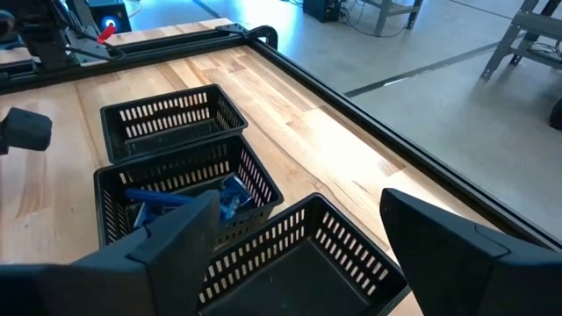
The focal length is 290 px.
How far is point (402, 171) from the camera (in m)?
0.379
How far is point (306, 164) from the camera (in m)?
0.379
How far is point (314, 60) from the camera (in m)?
2.577
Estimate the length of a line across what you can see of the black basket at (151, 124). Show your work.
Real size ≈ 15.4 cm
Edges: (104, 136), (232, 103)
Size in pixels = √((232 - 104)² + (136 - 103)²) = 132 px
